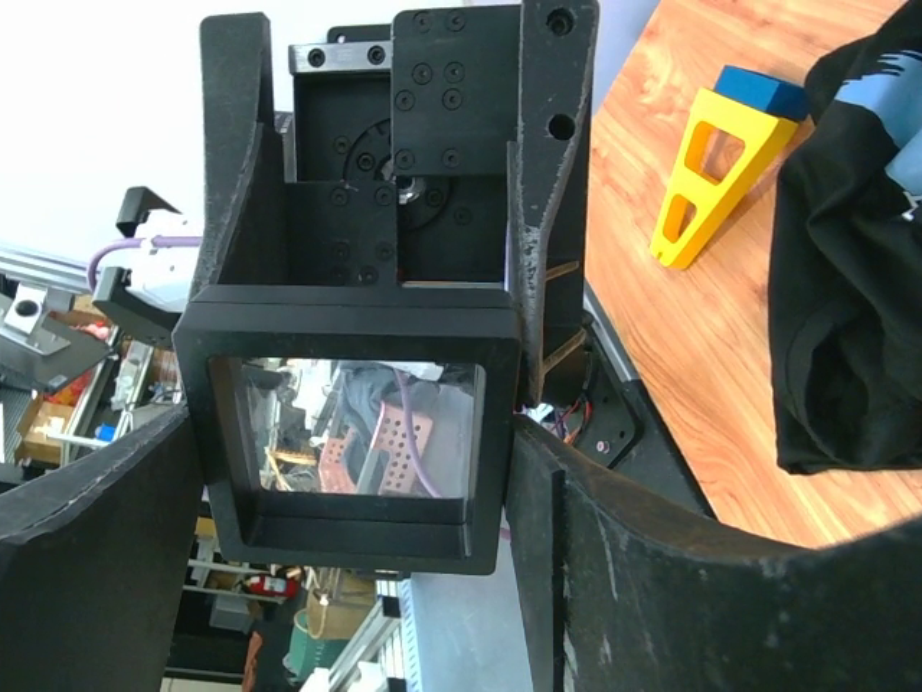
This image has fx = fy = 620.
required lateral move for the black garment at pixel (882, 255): right
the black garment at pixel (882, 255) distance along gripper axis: 5.3 inches
